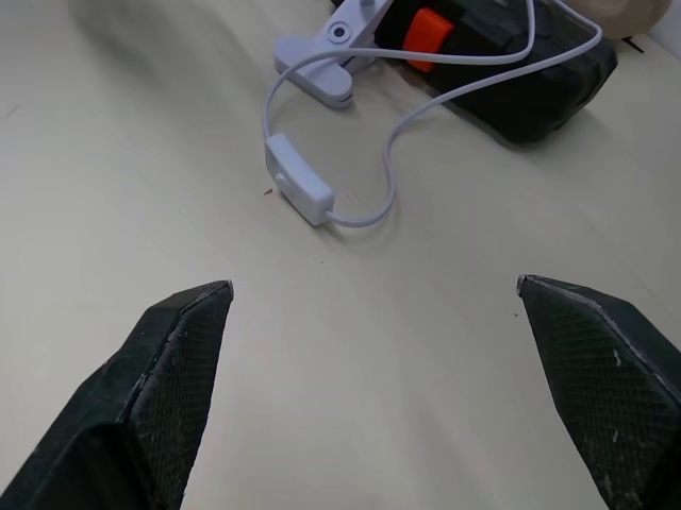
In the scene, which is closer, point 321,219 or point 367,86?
point 321,219

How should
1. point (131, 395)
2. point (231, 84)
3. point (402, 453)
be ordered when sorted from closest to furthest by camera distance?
1. point (131, 395)
2. point (402, 453)
3. point (231, 84)

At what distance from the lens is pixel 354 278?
0.782 feet

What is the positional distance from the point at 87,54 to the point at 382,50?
0.686 ft

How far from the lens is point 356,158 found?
0.957ft

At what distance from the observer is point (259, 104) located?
0.974 ft

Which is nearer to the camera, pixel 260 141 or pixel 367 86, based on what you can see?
pixel 260 141

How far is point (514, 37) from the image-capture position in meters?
0.303

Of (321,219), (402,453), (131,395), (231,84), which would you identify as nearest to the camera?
(131,395)

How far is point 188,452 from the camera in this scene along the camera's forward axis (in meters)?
0.075

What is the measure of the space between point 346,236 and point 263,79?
148 mm

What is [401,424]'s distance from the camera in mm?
198

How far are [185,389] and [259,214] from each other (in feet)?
0.589

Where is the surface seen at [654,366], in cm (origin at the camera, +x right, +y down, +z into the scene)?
(4.7, 1.6, 6.1)

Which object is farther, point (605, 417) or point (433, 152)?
point (433, 152)

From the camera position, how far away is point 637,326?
0.226 feet

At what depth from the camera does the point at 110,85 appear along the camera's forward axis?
26.9 cm

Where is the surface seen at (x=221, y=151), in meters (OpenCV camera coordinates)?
(-0.071, -0.066, 0.264)

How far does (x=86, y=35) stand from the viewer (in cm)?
28.8

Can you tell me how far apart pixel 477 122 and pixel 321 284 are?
21.8 centimetres

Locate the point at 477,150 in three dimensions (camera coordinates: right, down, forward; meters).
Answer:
(0.113, -0.084, 0.333)

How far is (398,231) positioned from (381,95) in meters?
0.137

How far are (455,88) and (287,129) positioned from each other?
0.488ft
